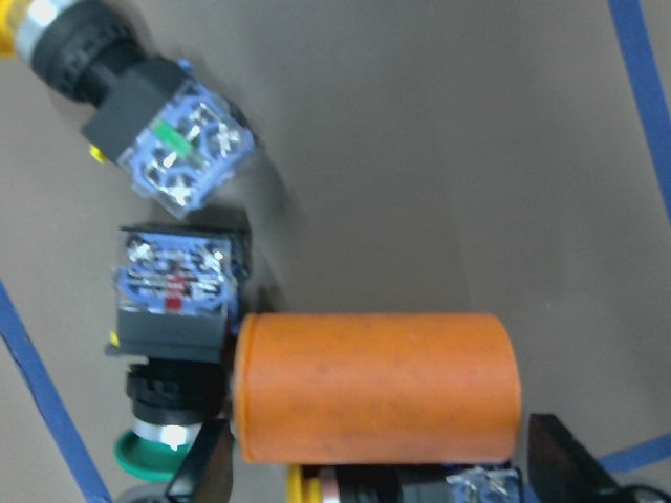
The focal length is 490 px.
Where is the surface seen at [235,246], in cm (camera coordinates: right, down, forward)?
(-3.3, -0.2, 15.5)

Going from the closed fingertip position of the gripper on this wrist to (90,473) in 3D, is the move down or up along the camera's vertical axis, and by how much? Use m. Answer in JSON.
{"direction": "down", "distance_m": 0.028}

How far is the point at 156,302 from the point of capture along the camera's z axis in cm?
14.5

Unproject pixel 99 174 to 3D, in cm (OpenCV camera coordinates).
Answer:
(-8.4, -2.8, 17.0)

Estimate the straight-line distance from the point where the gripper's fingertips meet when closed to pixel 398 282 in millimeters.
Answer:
51

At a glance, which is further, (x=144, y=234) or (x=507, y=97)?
(x=507, y=97)

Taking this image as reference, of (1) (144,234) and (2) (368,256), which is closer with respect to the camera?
(1) (144,234)

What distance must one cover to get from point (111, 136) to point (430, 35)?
10.6 centimetres

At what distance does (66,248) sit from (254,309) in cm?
7.0

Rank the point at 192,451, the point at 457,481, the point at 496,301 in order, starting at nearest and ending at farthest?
the point at 192,451 < the point at 457,481 < the point at 496,301

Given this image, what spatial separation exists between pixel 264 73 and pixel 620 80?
0.121 m

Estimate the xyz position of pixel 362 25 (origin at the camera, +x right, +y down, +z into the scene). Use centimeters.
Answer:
(0.8, -7.6, 16.2)

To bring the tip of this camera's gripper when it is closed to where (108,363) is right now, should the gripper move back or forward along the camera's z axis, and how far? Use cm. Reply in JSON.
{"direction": "forward", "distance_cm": 2.0}

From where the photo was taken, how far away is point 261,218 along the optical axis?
6.80 inches

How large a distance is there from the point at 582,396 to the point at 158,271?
159mm

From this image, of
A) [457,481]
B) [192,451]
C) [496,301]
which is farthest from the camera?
[496,301]

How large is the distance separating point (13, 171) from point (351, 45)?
4.92 inches

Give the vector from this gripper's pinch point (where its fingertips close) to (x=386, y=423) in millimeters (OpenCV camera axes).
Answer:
(1, -10, -26)

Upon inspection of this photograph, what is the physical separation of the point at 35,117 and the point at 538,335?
195 millimetres

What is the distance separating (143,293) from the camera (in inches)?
5.71

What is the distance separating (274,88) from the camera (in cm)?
16.6

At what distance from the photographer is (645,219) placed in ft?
0.570

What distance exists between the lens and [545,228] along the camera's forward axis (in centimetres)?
17.4

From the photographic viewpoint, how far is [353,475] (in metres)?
0.163

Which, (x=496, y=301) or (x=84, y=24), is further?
(x=496, y=301)

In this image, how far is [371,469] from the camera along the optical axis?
16.4cm

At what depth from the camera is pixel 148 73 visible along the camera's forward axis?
0.135m
